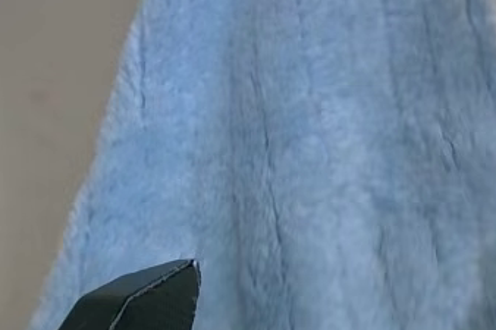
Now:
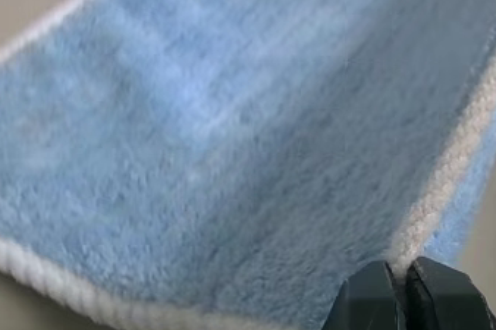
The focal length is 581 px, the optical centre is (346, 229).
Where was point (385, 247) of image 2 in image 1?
moved
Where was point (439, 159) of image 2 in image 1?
moved
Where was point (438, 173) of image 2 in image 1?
moved
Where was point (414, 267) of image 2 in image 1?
on the gripper
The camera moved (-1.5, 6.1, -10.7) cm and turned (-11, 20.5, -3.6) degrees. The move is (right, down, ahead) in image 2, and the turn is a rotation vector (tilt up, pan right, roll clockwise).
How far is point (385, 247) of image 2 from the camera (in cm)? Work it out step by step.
Match in image 1: it moved, so can't triangulate
Depth by eye ≈ 10.2 cm
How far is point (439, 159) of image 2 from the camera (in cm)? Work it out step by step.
Match in image 1: it moved, so can't triangulate
Depth by eye ≈ 11.0 cm
